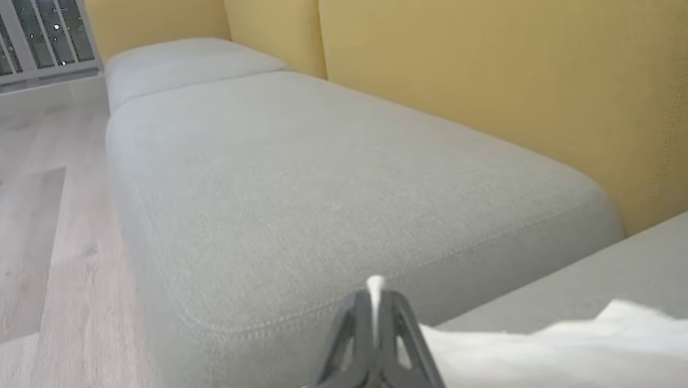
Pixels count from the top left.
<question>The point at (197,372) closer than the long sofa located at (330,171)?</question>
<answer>yes</answer>
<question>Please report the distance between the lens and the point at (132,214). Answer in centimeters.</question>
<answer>about 72.1 cm</answer>
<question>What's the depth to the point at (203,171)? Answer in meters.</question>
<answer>about 0.711 m</answer>
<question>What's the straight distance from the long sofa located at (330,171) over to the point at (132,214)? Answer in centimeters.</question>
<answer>about 30.4 cm</answer>
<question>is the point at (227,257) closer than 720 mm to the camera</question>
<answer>yes</answer>
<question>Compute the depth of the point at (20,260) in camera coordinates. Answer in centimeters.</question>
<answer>about 135.7 cm</answer>
